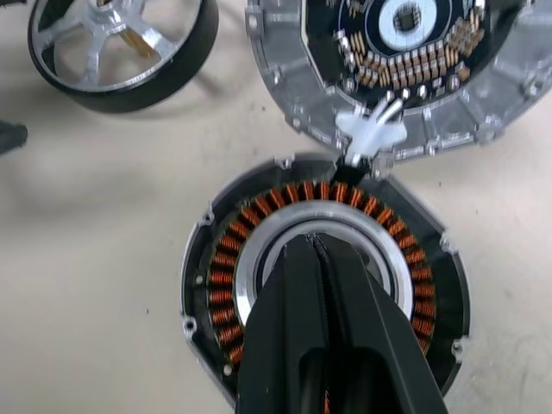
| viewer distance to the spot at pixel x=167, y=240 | 135 mm. |
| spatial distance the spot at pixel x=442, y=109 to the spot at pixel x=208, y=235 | 86 mm. |
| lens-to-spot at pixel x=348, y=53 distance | 106 mm. |
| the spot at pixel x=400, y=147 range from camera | 117 mm. |
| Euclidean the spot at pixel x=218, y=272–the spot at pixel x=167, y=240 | 34 mm. |
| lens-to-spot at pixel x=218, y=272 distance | 112 mm. |
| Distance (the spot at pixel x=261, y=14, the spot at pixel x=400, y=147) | 62 mm. |
